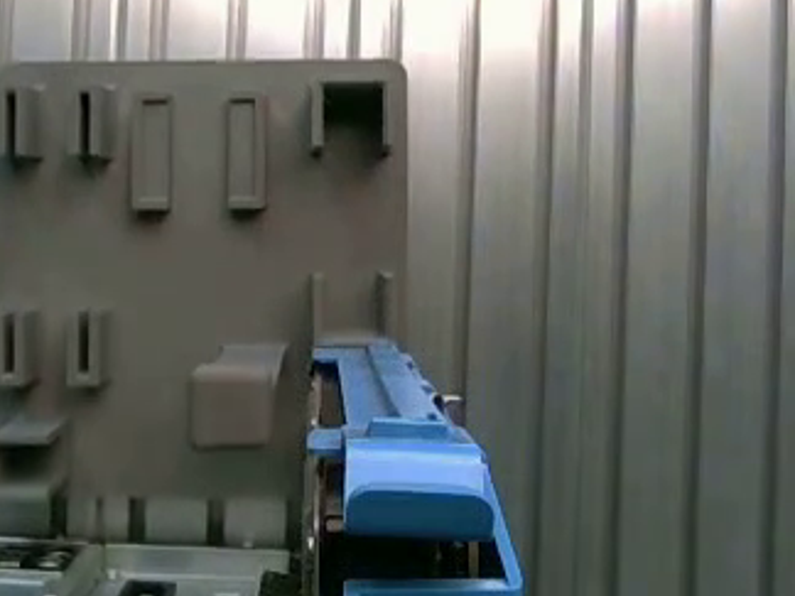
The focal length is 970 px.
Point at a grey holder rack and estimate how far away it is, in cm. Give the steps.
Location: (199, 214)
Edge pixels: (190, 541), (201, 65)
Apparent span = sqrt((201 - 190)**2 + (541 - 65)**2) = 476 px
Actual span ~ 23.8 cm
Depth = focal length * actual span / apparent span = 970 * 23.8 / 476 = 48.5 cm
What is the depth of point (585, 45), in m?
0.497
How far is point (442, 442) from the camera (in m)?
0.124
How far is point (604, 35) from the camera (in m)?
0.497
